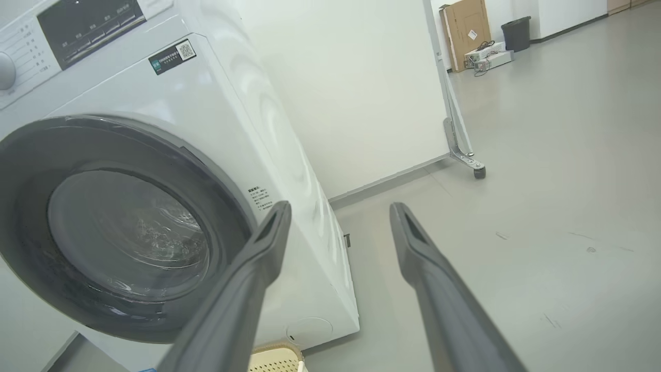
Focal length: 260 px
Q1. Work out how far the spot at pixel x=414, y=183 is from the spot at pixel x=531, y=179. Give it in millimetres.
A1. Approx. 413 mm

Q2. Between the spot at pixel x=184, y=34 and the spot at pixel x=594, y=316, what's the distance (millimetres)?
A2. Approx. 832 mm

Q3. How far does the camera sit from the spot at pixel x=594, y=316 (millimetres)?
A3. Approx. 453 mm

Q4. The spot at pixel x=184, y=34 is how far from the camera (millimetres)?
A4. Approx. 325 mm

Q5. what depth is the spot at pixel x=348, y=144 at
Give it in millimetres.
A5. Approx. 1047 mm

